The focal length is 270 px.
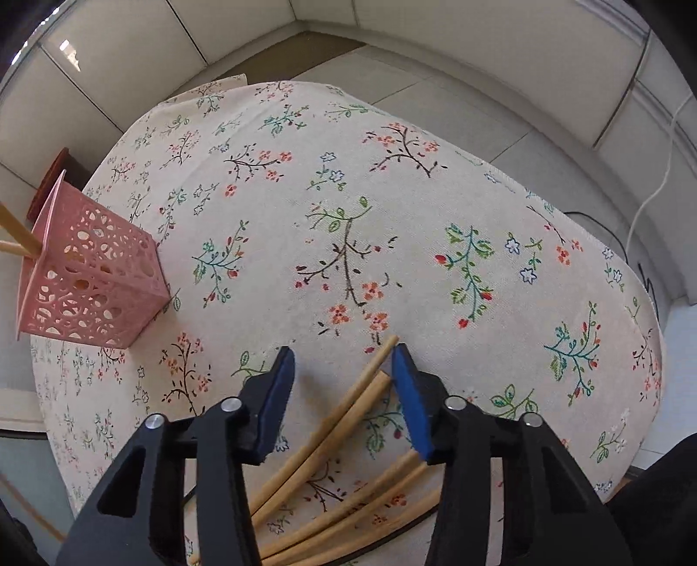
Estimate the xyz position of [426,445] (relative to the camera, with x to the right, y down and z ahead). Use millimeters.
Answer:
(23, 44, 63)

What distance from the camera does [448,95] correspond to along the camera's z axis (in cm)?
49.7

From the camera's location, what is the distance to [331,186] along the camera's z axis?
15.4 cm

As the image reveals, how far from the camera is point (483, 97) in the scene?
0.481 m

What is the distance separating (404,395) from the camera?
0.095m

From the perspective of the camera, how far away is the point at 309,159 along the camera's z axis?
164 mm

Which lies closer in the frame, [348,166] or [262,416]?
[262,416]

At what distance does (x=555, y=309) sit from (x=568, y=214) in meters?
0.445

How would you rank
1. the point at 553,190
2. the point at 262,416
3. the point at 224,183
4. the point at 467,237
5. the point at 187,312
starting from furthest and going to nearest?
1. the point at 553,190
2. the point at 224,183
3. the point at 187,312
4. the point at 467,237
5. the point at 262,416

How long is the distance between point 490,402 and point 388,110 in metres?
0.606

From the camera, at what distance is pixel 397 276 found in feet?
0.435

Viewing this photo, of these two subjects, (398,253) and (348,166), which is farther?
(348,166)

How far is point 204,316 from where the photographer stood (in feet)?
0.483

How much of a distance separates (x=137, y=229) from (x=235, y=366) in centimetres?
13.4

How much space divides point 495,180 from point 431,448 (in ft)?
0.494

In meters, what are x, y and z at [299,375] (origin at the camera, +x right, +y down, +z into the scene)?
(-0.022, 0.044, 0.128)

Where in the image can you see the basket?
(92,279)

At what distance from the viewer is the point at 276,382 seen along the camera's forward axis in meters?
0.091
